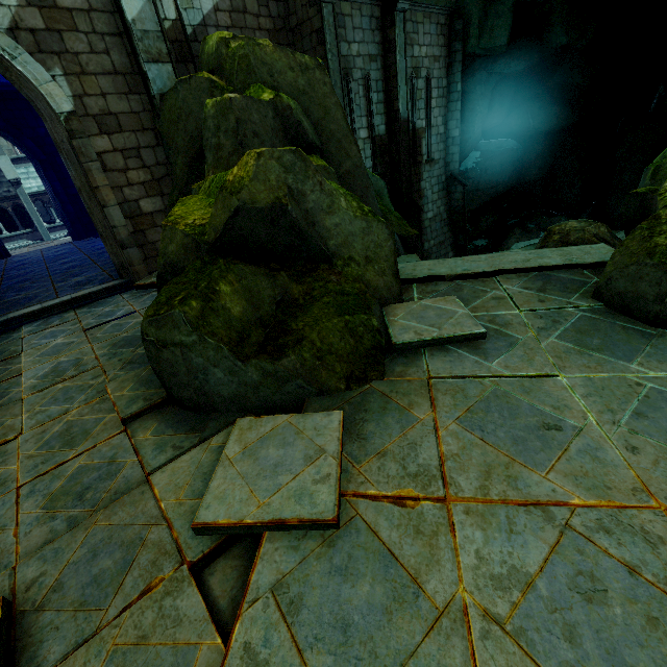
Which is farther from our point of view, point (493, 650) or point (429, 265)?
point (429, 265)

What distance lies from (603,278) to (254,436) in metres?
4.35

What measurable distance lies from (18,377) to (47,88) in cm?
544

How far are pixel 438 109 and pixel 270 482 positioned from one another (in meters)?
16.4

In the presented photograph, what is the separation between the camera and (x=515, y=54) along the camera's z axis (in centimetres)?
1417

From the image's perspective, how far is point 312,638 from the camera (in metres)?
1.71

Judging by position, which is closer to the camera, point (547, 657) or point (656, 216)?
point (547, 657)

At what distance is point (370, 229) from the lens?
460 cm

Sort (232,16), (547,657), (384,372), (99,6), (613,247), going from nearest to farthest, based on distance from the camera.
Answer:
(547,657) < (384,372) < (613,247) < (99,6) < (232,16)

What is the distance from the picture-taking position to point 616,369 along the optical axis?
3.10 m

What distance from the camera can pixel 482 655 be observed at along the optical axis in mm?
1545

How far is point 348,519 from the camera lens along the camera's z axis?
87.4 inches

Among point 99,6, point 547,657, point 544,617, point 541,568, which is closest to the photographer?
point 547,657

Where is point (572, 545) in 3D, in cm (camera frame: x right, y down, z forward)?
(134, 119, 187)

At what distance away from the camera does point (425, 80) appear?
13094 millimetres

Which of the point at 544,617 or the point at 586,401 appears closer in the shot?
the point at 544,617

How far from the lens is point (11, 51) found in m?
5.84

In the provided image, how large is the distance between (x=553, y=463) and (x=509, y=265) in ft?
12.2

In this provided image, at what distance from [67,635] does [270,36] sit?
520 inches

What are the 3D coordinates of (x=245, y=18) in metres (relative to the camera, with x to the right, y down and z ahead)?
(-2.46, -8.81, 9.32)

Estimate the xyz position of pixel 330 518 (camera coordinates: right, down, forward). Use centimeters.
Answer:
(-2, 119, 215)

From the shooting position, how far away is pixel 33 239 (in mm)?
24547

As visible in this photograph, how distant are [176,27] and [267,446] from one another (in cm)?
1007
